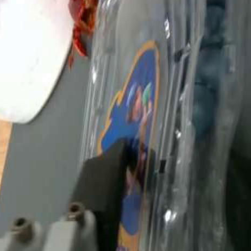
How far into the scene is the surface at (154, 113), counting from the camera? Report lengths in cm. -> 12.9 cm
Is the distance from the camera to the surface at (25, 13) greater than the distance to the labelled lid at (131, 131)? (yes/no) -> Yes
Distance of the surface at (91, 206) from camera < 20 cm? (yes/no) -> Yes
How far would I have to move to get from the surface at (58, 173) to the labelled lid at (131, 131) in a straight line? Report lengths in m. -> 0.143 m
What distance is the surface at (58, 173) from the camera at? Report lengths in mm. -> 261 mm
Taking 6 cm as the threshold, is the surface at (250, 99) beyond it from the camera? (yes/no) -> Yes
